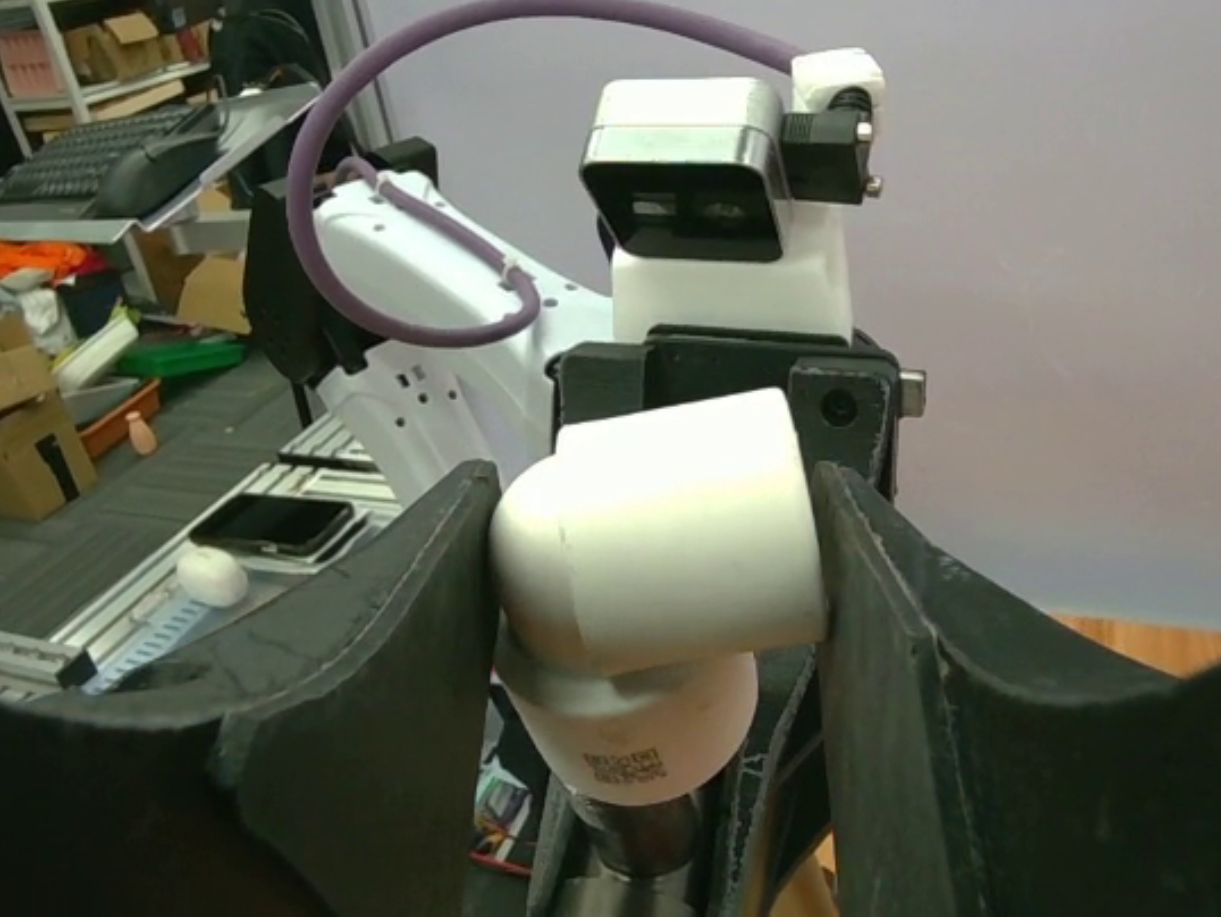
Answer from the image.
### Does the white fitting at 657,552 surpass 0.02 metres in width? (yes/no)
Yes.

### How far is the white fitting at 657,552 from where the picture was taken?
About 0.117 metres.

